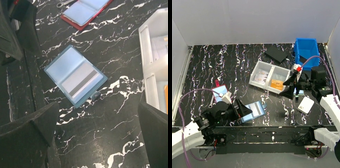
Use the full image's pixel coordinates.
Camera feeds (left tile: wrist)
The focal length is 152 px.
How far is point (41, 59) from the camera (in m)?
0.45
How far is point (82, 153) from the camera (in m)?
0.32
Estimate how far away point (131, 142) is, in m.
0.31
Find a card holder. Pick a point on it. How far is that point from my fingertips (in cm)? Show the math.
Where the fingertips would meet: pixel (97, 105), depth ≈ 14.9 cm
Card holder: pixel (68, 68), depth ≈ 39.9 cm
Forward = object depth - fingertip depth = 39.9 - 14.9 = 25.0 cm
Right of the fingertips ≈ -8.0 cm
Down from the fingertips ≈ -6.4 cm
Total distance = √(forward² + right² + down²) = √(25.0² + (-8.0)² + (-6.4)²) = 27.0 cm
